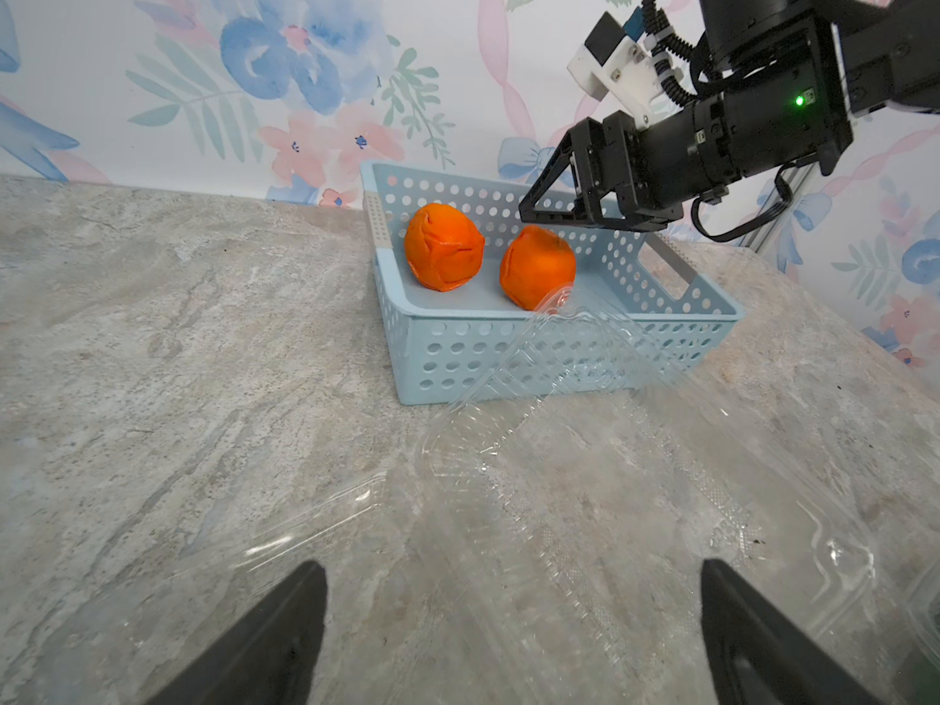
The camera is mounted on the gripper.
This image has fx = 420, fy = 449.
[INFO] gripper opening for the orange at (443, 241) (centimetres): 6.8
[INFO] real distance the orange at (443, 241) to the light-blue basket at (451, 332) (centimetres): 13.4
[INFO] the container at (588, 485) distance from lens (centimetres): 28.8
